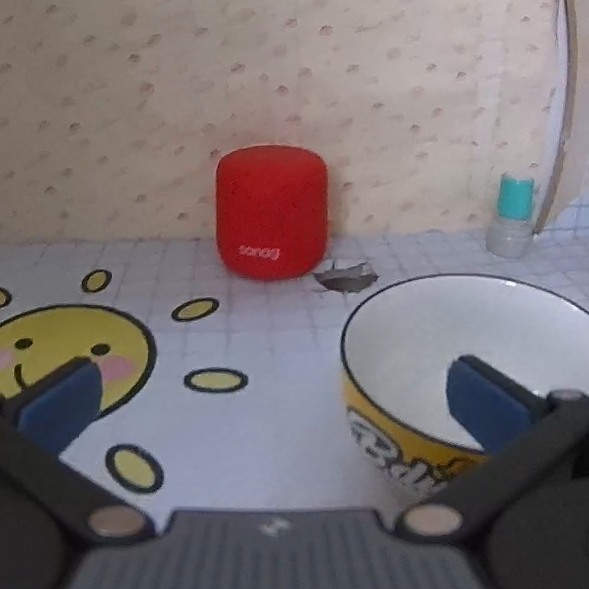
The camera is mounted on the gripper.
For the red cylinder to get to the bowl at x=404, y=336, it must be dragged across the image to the right.
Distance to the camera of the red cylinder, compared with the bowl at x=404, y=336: farther.
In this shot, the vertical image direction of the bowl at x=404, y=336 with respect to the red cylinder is down.
